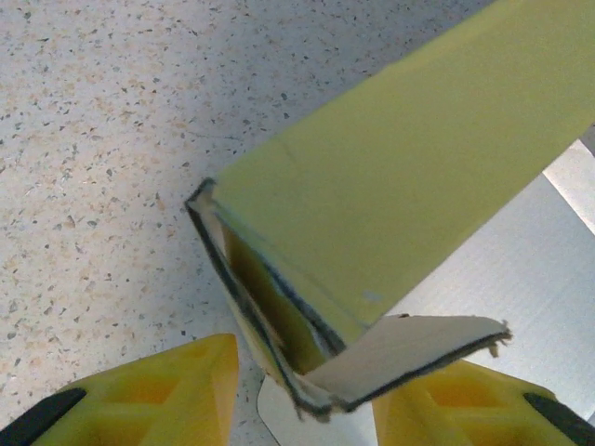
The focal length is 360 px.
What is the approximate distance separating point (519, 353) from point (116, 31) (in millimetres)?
276

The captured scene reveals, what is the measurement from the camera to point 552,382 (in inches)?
7.45

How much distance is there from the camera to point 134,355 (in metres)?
0.158

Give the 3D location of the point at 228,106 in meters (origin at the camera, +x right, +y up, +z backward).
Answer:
(-0.037, 0.062, -0.194)

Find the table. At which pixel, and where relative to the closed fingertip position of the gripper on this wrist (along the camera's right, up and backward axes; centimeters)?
(93, 139), offset (-10.2, 7.5, -8.4)

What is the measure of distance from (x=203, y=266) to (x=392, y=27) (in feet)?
0.612

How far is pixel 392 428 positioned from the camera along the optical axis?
7.2 cm

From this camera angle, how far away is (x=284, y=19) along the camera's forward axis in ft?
0.701

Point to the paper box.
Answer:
(400, 177)

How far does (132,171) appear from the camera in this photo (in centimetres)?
17.7

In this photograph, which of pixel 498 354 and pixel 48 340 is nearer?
pixel 48 340

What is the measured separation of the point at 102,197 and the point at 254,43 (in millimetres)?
119

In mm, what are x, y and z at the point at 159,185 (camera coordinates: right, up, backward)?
(-68, 18, -178)

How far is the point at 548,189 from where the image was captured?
219 mm

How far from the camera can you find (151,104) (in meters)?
0.186

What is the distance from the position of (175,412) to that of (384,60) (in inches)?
8.62

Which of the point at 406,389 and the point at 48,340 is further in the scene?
the point at 48,340

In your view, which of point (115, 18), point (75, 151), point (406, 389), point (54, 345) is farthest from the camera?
point (115, 18)

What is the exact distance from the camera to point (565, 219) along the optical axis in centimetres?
21.5
